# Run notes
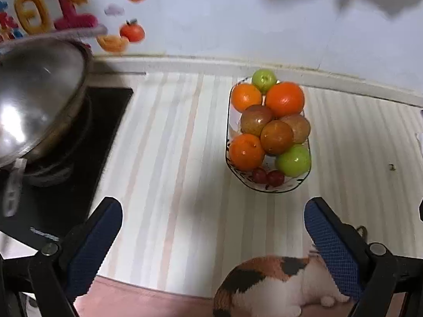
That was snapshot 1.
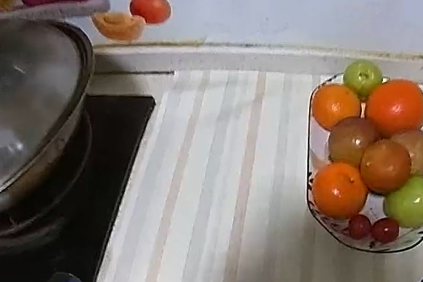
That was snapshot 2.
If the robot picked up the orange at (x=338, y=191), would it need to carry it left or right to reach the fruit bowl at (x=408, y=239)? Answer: right
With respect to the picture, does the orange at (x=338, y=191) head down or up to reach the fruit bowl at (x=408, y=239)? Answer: down
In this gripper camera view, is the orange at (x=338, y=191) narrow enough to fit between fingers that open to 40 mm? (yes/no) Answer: no
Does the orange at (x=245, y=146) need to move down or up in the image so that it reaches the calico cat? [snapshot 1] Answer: down
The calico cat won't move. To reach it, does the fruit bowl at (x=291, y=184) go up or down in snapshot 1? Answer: down
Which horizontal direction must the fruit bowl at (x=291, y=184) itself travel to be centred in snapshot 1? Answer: left
